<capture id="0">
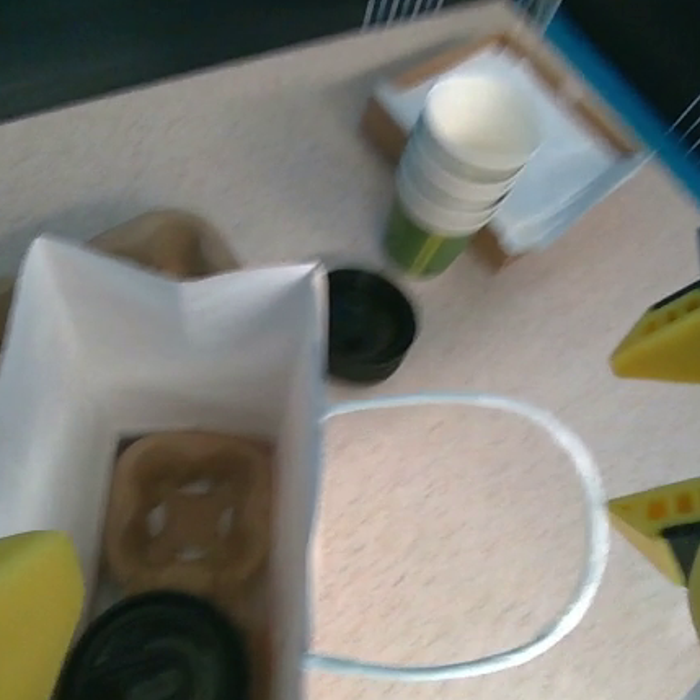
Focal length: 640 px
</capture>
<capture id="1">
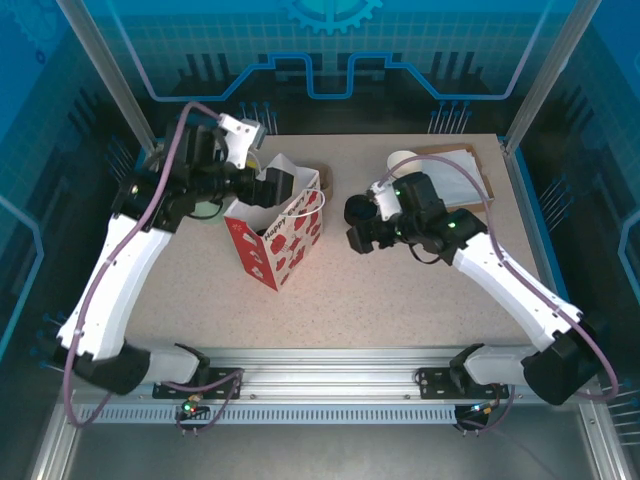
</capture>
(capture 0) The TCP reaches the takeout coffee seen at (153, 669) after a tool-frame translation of 11 cm left, 21 cm down and 13 cm forward.
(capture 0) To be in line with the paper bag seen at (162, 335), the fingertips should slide 10 cm left.
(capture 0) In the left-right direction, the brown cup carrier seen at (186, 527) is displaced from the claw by 14 cm left.
